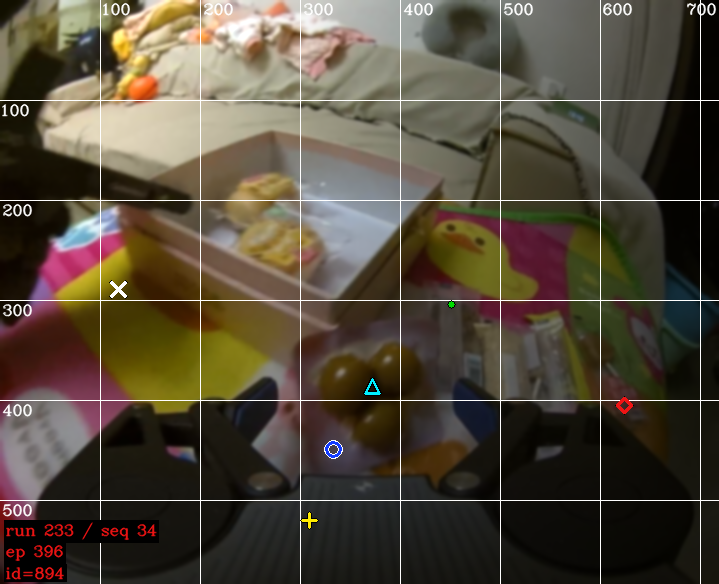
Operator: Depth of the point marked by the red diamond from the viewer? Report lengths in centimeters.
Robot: Around 18.7 centimeters
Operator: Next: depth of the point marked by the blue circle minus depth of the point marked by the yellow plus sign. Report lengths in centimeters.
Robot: Around 11.2 centimeters
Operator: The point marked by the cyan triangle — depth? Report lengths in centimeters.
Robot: Around 15.8 centimeters
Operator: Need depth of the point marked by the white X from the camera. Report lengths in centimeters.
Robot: Around 21.4 centimeters
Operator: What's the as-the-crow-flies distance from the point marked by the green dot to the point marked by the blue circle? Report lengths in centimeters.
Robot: Around 14.2 centimeters
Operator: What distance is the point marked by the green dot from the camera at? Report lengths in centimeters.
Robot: Around 24.8 centimeters
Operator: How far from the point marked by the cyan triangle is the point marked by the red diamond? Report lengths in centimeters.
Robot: Around 20.0 centimeters
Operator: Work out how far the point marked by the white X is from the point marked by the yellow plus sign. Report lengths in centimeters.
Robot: Around 25.6 centimeters
